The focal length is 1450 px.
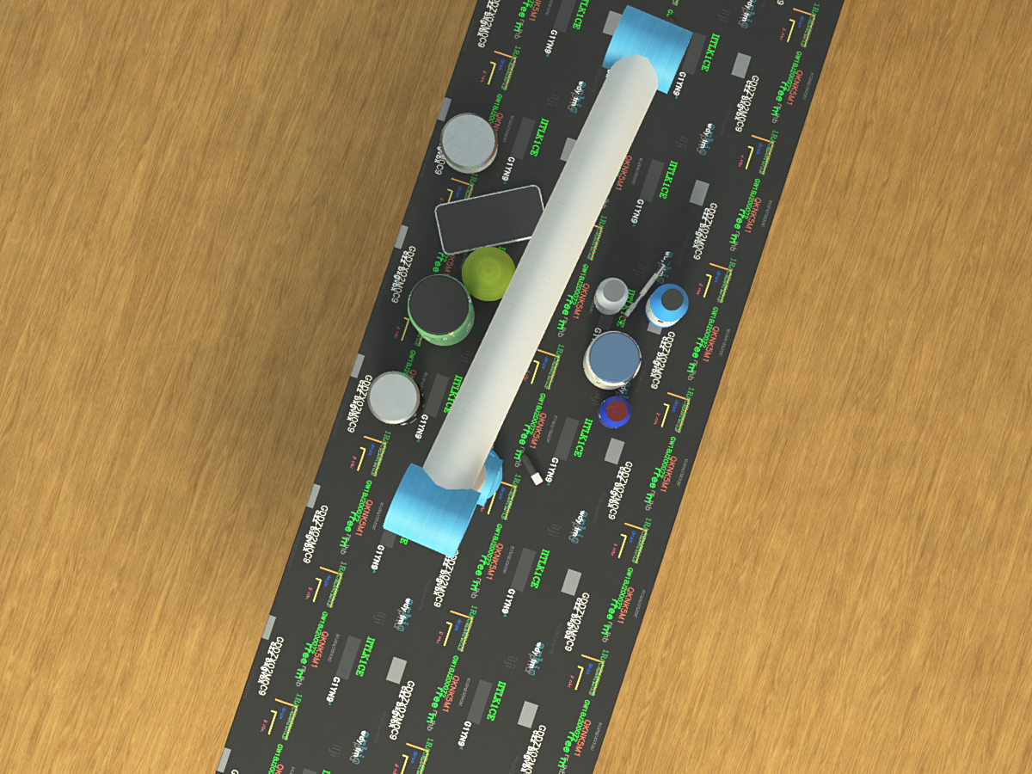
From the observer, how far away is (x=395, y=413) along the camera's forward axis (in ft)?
6.67

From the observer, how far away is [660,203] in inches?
84.94

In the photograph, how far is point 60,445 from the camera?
3.09 m

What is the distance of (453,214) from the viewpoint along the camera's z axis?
2149mm

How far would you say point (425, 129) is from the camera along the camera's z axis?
3.12 meters

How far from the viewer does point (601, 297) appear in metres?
2.06

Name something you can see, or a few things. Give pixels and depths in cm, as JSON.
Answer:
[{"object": "phone", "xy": [489, 219], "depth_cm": 214.9}, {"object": "jar", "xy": [611, 359], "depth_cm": 202.1}]

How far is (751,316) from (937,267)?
0.41 meters

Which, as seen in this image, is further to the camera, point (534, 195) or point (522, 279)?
point (534, 195)

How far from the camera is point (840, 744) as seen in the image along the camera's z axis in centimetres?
304.7

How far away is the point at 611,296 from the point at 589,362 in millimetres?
99

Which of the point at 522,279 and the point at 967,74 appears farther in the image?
the point at 967,74

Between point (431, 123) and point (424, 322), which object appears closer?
point (424, 322)

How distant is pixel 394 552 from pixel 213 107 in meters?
1.39

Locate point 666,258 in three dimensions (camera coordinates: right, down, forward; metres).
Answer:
(0.224, -0.191, 2.146)

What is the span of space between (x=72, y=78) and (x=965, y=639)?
2.25 metres

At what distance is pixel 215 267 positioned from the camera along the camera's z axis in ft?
10.19

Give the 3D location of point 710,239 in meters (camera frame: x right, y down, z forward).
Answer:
(0.290, -0.219, 2.154)
